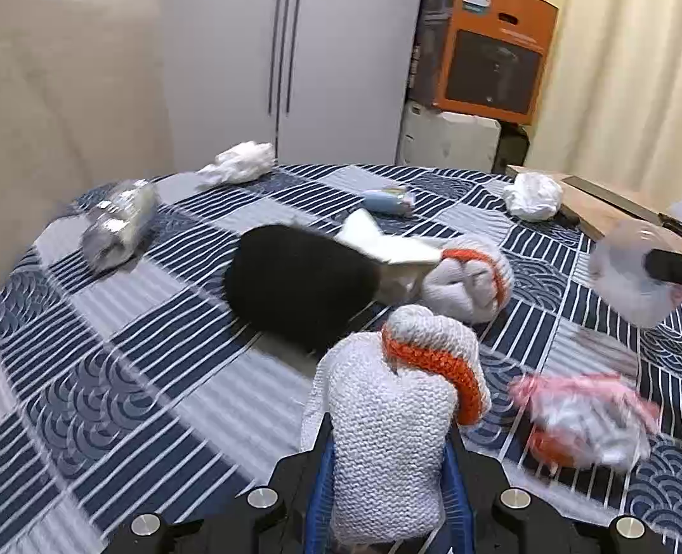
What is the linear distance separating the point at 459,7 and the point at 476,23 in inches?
3.49

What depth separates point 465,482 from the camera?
0.08 meters

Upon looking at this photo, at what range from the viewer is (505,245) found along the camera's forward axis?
1.186 ft

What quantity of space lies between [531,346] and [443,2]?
1398 mm

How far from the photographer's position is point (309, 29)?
50.25 inches

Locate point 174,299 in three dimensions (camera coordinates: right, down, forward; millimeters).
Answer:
(-118, 13, 258)

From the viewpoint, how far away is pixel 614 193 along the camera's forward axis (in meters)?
0.54

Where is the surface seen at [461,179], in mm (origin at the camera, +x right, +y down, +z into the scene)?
(165, -141, 517)

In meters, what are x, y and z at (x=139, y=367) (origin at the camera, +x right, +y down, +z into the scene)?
(-0.120, 0.049, 0.204)

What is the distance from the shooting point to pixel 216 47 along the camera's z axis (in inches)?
48.51

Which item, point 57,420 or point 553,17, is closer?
point 57,420

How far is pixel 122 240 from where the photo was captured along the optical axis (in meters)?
0.27

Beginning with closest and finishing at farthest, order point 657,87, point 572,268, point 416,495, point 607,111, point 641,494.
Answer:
point 416,495
point 641,494
point 572,268
point 657,87
point 607,111

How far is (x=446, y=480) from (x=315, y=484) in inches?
1.29

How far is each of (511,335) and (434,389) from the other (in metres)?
0.18

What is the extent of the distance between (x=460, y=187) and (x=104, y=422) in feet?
1.53

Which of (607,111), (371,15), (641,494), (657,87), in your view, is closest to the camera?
(641,494)

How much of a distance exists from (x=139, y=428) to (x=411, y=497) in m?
0.15

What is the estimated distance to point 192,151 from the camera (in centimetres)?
143.5

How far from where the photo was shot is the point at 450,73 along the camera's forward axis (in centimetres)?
123.1

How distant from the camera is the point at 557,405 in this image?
6.06 inches

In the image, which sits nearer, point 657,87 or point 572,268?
point 572,268

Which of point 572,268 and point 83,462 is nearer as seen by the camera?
point 83,462
